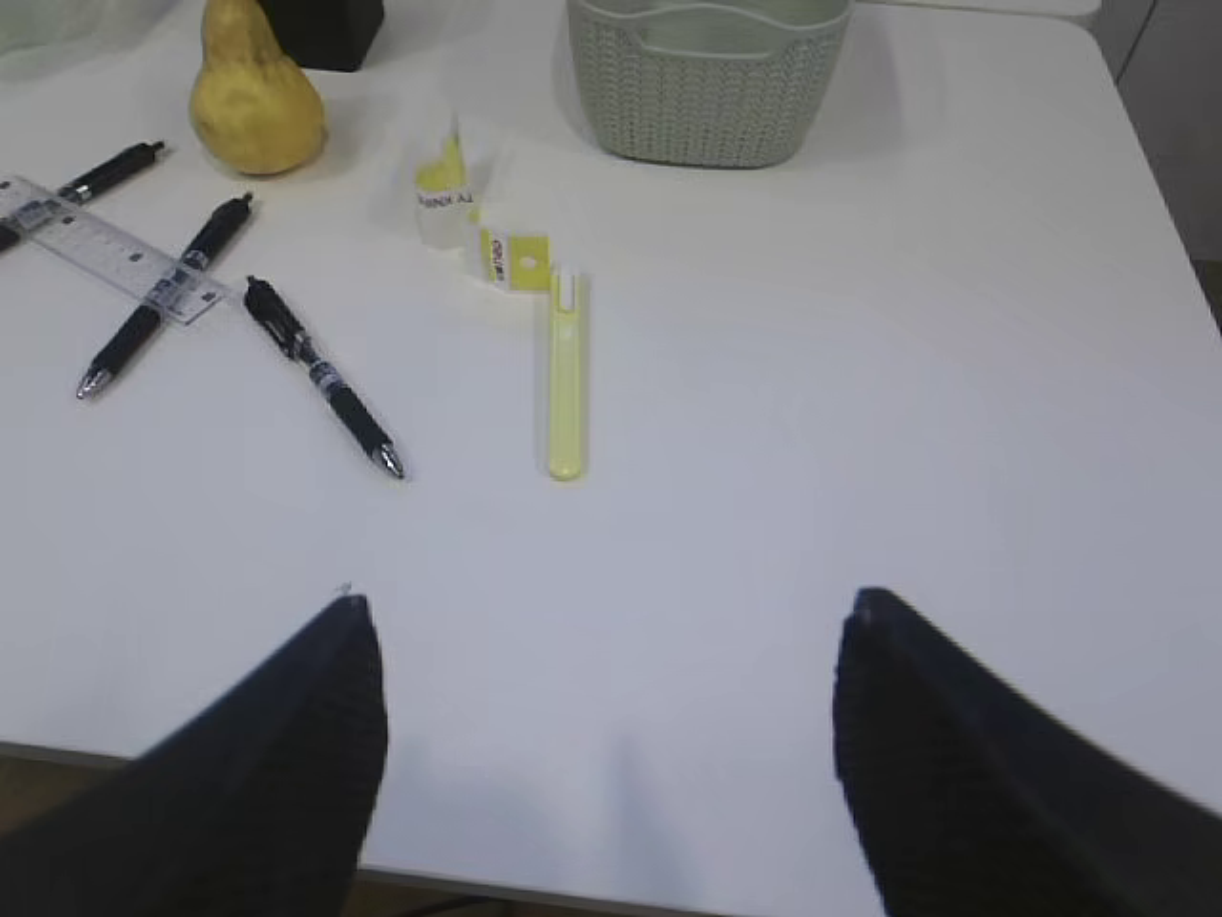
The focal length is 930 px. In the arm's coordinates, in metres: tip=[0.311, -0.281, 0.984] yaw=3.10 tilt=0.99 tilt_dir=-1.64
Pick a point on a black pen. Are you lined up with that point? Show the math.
Black pen: at (264, 304)
Spot straight below the gripper: (573, 864)
Error right in the image ≈ -0.147 m
Error up in the image ≈ 0.248 m
Image right, in the arm's axes = (cos(yaw), sin(yaw)) = (cos(3.10), sin(3.10)) = (-0.999, 0.042)
Image up, in the arm's axes = (-sin(yaw), cos(yaw)) = (-0.042, -0.999)
Move = error right * image right + error up * image up = -0.147 * (-0.999, 0.042) + 0.248 * (-0.042, -0.999) = (0.136, -0.254) m
New position = tip + move = (0.311, -0.281) + (0.136, -0.254) = (0.447, -0.535) m
Distance to move = sqrt(0.136^2 + (-0.254)^2) = 0.288 m
Lined up (within 0.02 m)? 0.288 >= 0.02, so no
